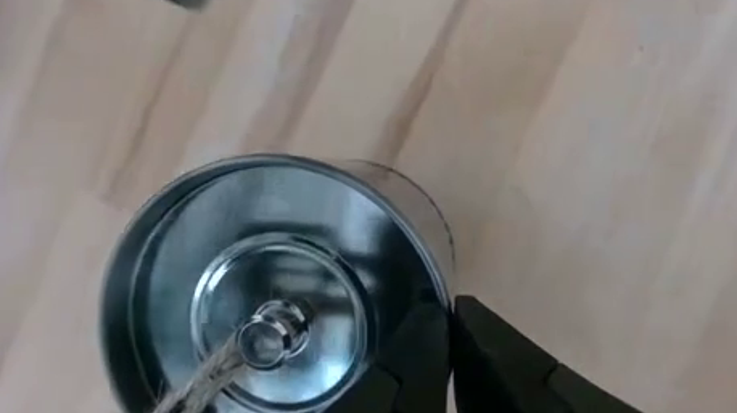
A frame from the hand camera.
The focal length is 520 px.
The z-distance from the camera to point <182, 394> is 11 cm.
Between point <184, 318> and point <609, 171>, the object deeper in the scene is point <609, 171>.
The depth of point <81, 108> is 26 cm.
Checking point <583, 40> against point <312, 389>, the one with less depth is point <312, 389>.
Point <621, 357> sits 20 cm from the camera.
